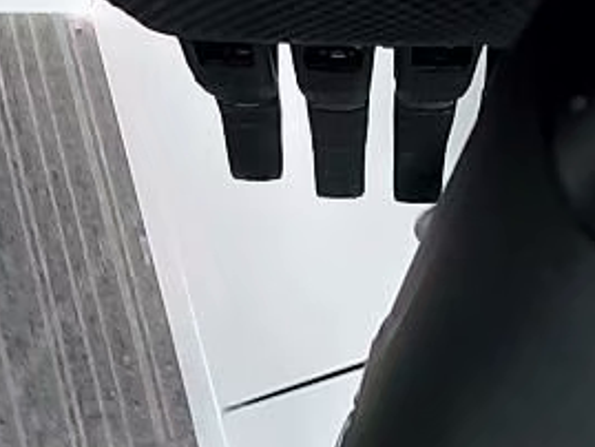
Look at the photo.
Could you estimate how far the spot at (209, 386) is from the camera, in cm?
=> 57.5 cm
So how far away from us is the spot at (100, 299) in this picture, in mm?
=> 640 mm
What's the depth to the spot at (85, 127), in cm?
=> 68.3 cm
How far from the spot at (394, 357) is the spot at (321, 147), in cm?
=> 9.4 cm
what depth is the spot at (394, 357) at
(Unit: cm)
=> 6.7 cm
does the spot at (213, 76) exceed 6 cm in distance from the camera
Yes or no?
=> yes
